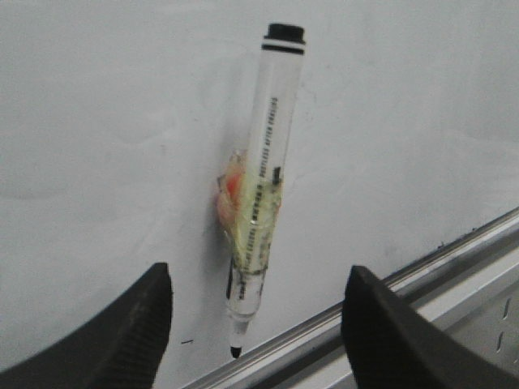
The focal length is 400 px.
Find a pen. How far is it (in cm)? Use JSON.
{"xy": [284, 44], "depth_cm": 13.2}
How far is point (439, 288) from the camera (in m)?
0.28
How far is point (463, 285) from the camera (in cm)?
29.2
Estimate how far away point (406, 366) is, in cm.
7.4
